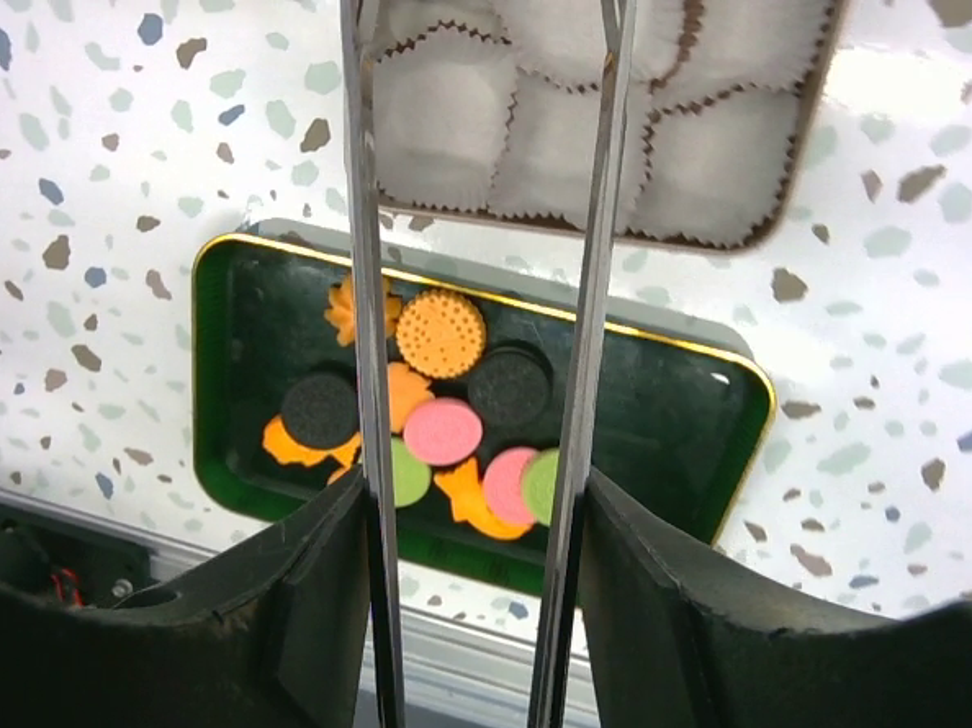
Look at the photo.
With the camera held level facing south, which way from centre lies the dark round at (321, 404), east or west?

east

Hit the dark round from its right side, as seen in the image: would it move toward the picture's middle?

no

A vertical line starts at the photo's centre and slides sideways. To cross the dark tray at (684, 413) before reaching a side edge, which way should it slide, right or left?

right

